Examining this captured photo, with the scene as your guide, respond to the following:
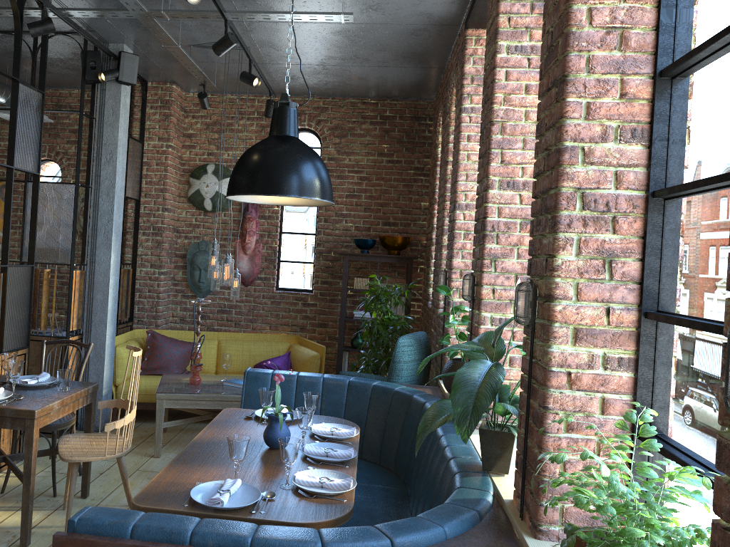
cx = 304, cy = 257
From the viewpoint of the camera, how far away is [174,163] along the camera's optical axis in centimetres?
664

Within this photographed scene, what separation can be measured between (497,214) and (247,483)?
1689 mm

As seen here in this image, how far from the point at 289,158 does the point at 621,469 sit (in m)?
1.88

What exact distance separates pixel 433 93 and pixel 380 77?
2.39 ft

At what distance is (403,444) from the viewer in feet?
12.0

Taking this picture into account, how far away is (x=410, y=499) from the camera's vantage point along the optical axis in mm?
3184

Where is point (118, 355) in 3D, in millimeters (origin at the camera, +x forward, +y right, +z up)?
(5655, -1678, -887)

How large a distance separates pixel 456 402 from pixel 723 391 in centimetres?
134

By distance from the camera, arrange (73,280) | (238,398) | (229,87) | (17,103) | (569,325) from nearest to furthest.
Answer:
(569,325) < (17,103) < (238,398) < (73,280) < (229,87)

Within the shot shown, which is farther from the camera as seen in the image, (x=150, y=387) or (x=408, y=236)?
(x=408, y=236)

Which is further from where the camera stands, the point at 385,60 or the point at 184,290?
the point at 184,290

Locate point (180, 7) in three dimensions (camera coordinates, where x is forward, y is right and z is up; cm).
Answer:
(447, -89, 178)

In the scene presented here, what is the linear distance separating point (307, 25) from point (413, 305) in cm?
312

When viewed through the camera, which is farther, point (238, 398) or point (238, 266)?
point (238, 266)

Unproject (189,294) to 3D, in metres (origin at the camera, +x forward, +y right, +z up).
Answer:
(6.84, -1.26, -0.41)

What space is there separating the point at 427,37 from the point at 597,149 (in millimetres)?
3261

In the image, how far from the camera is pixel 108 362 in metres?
5.43

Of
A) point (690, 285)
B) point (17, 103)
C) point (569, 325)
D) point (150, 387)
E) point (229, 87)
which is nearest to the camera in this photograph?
point (690, 285)

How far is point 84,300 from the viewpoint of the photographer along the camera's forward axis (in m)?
5.43

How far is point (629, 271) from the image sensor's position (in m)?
1.80

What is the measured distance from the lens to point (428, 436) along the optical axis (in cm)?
317

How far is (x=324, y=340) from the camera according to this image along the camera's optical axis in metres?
6.67

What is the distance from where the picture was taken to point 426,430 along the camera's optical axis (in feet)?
7.78
